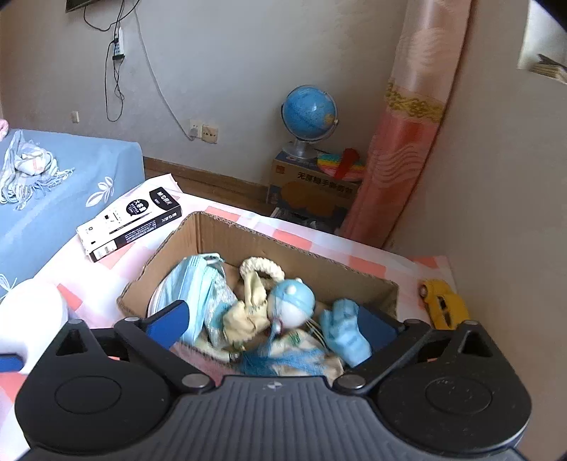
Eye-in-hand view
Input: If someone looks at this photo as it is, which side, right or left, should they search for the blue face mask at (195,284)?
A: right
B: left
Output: B
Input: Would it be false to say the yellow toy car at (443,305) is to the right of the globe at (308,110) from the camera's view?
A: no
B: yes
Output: A
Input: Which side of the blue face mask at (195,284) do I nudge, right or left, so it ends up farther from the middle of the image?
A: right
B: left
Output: A
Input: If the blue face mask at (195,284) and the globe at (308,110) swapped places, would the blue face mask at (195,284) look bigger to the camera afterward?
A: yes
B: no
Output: B
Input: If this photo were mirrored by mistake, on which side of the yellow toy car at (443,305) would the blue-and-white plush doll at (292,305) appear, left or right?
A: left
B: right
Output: B
